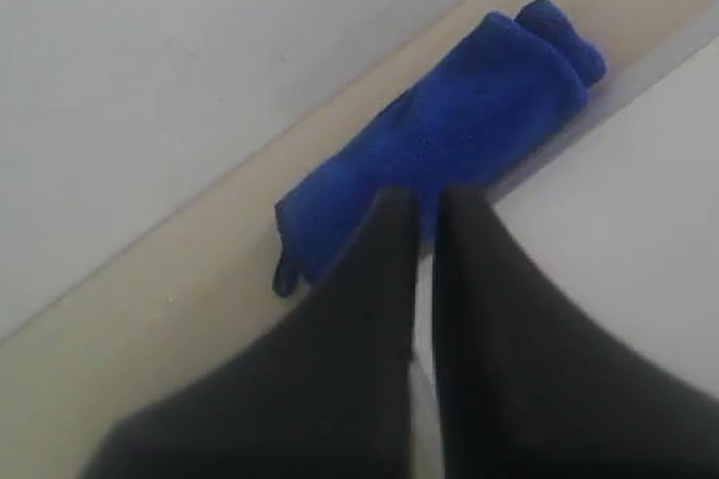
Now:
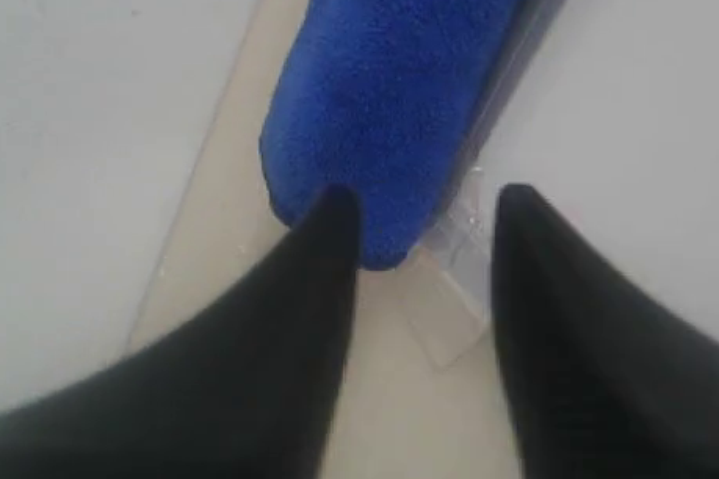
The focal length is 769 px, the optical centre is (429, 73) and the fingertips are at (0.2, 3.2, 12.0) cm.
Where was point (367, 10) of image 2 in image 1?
[413, 148]
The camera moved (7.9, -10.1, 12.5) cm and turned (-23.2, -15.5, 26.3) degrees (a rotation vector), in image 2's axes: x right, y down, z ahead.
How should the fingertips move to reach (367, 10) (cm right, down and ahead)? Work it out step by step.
Match in image 1: (413, 148)
Lens distortion: small
With the camera's turn undone = (413, 148) rotated by (23.2, 15.5, -26.3) degrees = (587, -216)
Disparity in y = -216 - 10 = -226 px
Pixels from centre = -216 - 73 = -289 px
Depth = (focal length × move down - pixels from centre × move ahead) / disparity = (769 × (-10.1) - (-289) × 12.5) / (-226) = (-7766.9 - (-3612.5)) / (-226) = -4154.4 / (-226) = 18.4 cm
Right of the camera = (x - centre x) × depth / focal length = (367 - 429) × 18.4 / 769 = -1.5 cm
Down from the camera = (y - centre y) × depth / focal length = (10 - 73) × 18.4 / 769 = -1.5 cm
From the fingertips = (right, down, depth) - fingertips = (-1.5, -1.5, 18.4) - (0.2, 3.2, 12.0) = (-1.7, -4.7, 6.4) cm
Would closing now pinch that exact spot? no
